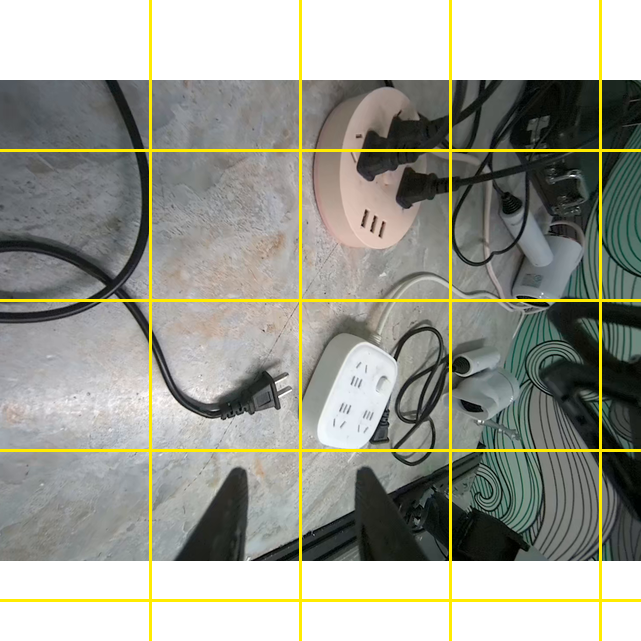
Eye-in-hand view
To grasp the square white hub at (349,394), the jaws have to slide right.
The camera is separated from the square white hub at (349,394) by 266 millimetres.
